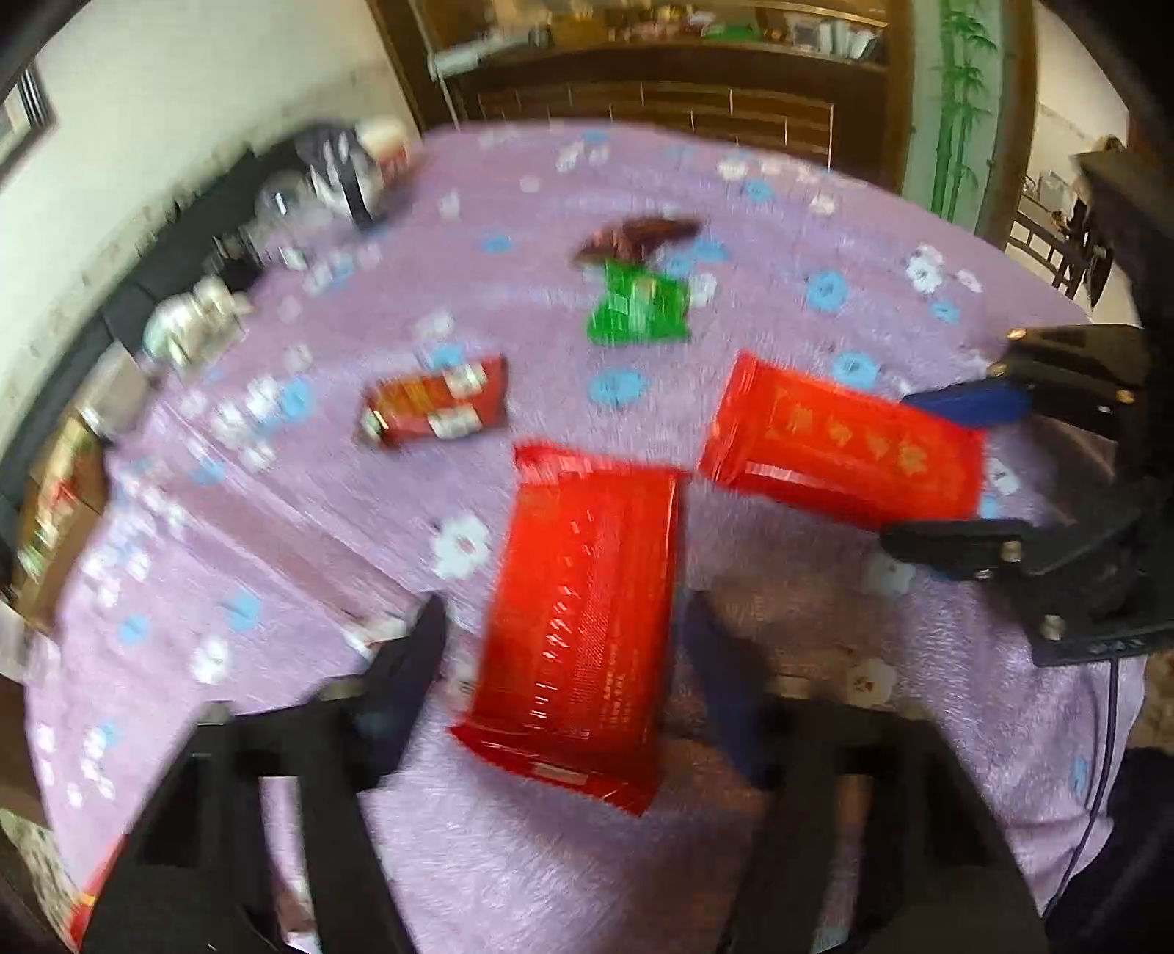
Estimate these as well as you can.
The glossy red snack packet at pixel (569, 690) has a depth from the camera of 11.8 cm.
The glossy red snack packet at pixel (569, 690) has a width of 5.4 cm.
